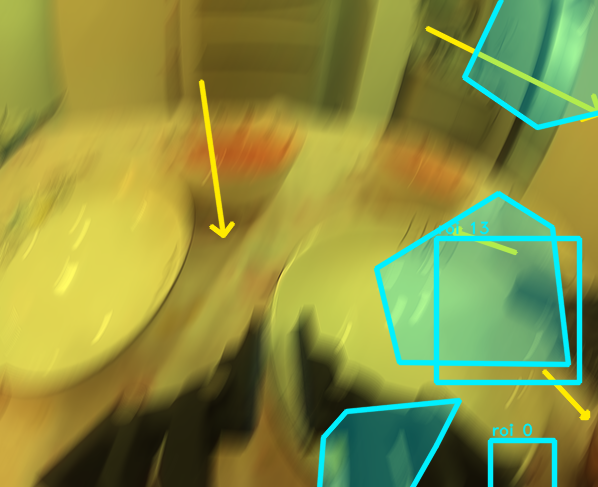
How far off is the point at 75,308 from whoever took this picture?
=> Approx. 5.9 in
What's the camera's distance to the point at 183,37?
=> Approx. 39.5 in
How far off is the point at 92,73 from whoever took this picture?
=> Approx. 42.9 in
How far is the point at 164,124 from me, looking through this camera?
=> Approx. 14.5 in
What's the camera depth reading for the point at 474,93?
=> Approx. 53.4 in
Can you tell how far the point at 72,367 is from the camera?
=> Approx. 4.1 in
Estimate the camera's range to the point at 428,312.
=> Approx. 7.3 in
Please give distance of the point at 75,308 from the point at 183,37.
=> Approx. 55.0 in
